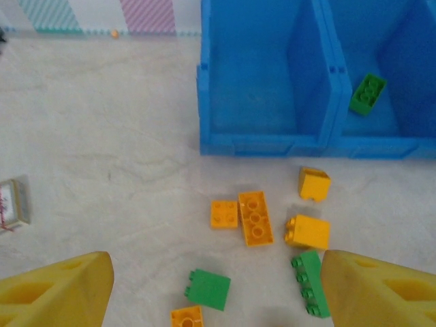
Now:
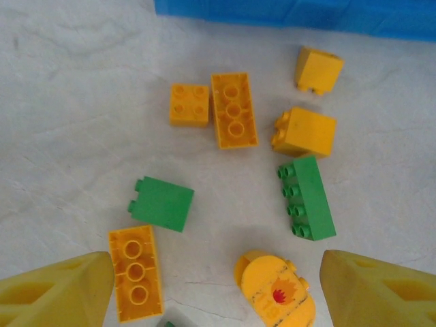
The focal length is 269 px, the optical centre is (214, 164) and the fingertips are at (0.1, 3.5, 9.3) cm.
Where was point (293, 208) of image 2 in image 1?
[304, 291]
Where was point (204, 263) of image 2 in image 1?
out of view
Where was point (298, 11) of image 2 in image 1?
[295, 149]
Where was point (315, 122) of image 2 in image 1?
[313, 225]
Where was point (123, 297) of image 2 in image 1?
out of view
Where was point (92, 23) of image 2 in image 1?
[157, 160]
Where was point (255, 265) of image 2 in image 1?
out of view
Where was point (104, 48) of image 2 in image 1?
[165, 176]
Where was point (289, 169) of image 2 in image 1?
[298, 260]
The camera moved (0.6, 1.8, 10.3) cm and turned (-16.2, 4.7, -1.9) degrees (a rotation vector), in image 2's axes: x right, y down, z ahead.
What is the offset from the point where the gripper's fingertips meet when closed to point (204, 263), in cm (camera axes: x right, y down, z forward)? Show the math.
In image 1: out of view, so can't triangulate
Estimated depth ≈ 21.8 cm
Right of the camera = (x - centre x) * depth / focal length = (204 - 214) * 21.8 / 269 = -0.8 cm
Down from the camera = (y - centre y) * depth / focal length = (263 - 164) * 21.8 / 269 = 8.0 cm
From the fingertips = (right, down, depth) - fingertips = (-0.8, 8.0, 21.8) - (0.1, 3.5, 9.3) = (-0.9, 4.5, 12.5) cm
Between the fingers? no
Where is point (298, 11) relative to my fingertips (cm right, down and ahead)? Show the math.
In image 1: (295, 149)
Lens distortion: small
Without the rotation = (295, 149) rotated by (16.2, -4.7, 1.9) degrees = (277, 73)
Parallax in y = 73 - 11 = 62 px
Pixels from centre = 73 - 164 = -91 px
Depth = (focal length * move down - pixels from centre * move ahead) / parallax = (269 * 1.8 - (-91) * 10.3) / 62 = (484.2 - (-937.3)) / 62 = 1421.5 / 62 = 22.9 cm
Right of the camera ≈ 7.3 cm
Down from the camera ≈ -13.2 cm
From the fingertips = (right, down, depth) - fingertips = (7.3, -13.2, 22.9) - (0.1, 3.5, 9.3) = (7.2, -16.7, 13.6) cm
Between the fingers? no
